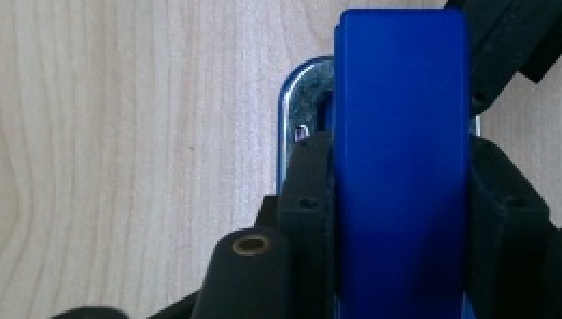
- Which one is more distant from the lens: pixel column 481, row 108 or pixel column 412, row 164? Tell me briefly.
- My answer is pixel column 481, row 108.
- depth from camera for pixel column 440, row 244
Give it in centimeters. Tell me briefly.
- I'd estimate 7.1 cm.
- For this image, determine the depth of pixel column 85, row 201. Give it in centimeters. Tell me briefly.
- Close to 15.1 cm.
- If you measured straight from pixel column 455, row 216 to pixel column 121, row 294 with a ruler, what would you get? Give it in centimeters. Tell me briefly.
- Around 11.0 cm.
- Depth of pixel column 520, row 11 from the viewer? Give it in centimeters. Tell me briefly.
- Looks like 8.4 cm.
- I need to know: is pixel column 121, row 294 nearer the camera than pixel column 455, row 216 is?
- No.
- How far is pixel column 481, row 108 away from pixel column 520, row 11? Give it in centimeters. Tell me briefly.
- ~2.1 cm
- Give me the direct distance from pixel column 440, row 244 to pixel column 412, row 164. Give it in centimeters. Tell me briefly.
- Close to 1.3 cm.
